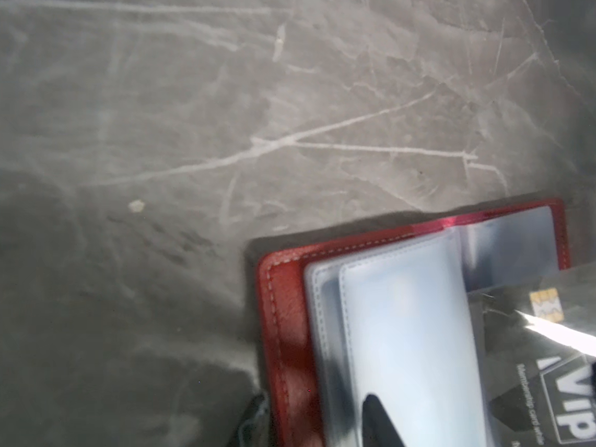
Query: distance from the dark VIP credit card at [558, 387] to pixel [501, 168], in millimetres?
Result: 82 millimetres
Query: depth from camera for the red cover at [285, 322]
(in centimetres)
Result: 9.9 centimetres
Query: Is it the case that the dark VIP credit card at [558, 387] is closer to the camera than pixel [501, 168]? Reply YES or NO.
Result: YES
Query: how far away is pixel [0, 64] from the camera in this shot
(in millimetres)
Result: 77 millimetres
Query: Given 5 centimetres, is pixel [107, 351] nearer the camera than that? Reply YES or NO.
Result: NO
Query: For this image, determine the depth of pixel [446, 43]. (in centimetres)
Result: 13.4 centimetres
